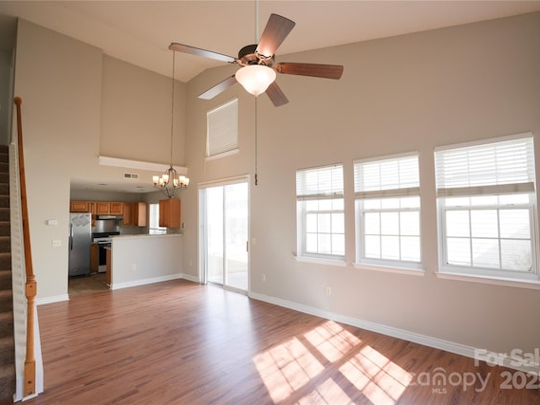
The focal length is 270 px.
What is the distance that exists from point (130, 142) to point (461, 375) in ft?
22.3

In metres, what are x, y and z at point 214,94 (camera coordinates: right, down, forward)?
(-0.54, -1.04, 2.64)

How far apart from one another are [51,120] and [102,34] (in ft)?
6.10

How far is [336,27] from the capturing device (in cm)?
352

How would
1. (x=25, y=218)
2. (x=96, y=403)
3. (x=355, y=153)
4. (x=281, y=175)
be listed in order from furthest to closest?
1. (x=281, y=175)
2. (x=355, y=153)
3. (x=25, y=218)
4. (x=96, y=403)

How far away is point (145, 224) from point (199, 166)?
3645 millimetres

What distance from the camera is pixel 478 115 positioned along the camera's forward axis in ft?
9.81

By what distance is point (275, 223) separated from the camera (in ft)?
15.9

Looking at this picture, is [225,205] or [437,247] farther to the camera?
[225,205]

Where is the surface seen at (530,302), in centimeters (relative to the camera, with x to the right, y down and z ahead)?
(255, 98, 271)

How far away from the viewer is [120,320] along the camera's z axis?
409 centimetres

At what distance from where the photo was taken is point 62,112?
512cm

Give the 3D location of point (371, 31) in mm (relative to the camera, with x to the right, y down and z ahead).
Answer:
(1307, -2200, 3538)

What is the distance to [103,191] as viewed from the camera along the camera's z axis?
825 centimetres

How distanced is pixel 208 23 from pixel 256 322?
14.4 ft

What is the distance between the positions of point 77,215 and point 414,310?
768 centimetres

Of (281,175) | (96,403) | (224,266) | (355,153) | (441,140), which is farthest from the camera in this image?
(224,266)

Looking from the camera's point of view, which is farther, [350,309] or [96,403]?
[350,309]

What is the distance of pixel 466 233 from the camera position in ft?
10.3

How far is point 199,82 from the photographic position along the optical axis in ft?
21.7

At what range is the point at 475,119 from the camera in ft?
9.86

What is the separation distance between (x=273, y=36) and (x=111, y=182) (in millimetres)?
5599

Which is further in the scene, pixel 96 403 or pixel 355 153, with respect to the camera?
pixel 355 153
